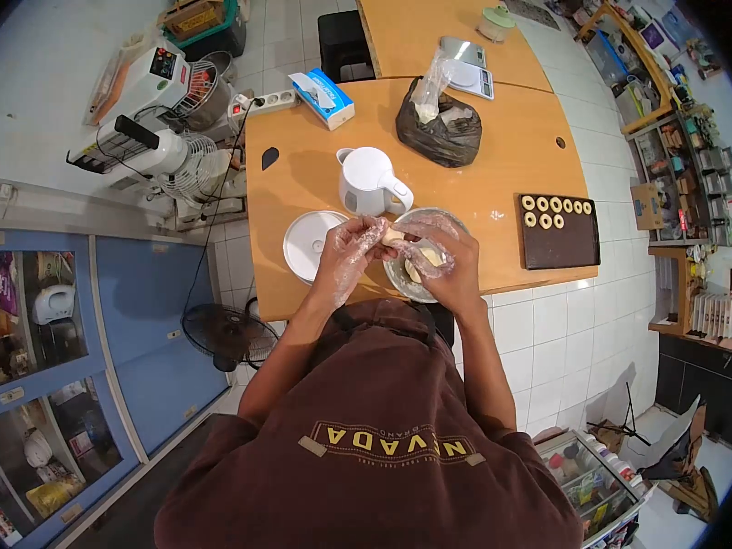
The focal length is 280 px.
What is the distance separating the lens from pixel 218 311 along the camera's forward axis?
1183mm

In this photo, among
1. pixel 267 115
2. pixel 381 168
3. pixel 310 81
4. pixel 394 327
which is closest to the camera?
pixel 394 327

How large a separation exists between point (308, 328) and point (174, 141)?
97.7cm

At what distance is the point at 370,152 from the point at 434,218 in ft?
1.061

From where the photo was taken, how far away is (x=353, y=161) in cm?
56.9

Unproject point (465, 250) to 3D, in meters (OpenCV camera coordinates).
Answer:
(0.112, -0.028, 0.302)

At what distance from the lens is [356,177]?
1.863 feet

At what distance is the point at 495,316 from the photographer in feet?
4.921

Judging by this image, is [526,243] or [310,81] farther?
[526,243]

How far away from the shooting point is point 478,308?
0.349 meters

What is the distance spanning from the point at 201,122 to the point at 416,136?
44.73 inches

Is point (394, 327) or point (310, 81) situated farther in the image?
point (310, 81)

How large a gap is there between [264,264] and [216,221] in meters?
0.945

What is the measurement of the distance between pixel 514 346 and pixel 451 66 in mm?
1515

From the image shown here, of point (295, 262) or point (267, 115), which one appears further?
point (267, 115)

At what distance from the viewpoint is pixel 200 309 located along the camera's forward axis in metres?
1.144

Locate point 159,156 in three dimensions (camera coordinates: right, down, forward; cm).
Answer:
(-77.2, -46.2, 78.4)

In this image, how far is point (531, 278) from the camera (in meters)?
0.781

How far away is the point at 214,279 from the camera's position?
143.8cm

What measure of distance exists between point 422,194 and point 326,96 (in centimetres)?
39.5

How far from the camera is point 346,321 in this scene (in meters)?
0.509

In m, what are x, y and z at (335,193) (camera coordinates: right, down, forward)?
(-0.085, -0.234, 0.790)

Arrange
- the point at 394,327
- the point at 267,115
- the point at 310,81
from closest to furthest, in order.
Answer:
the point at 394,327 < the point at 310,81 < the point at 267,115
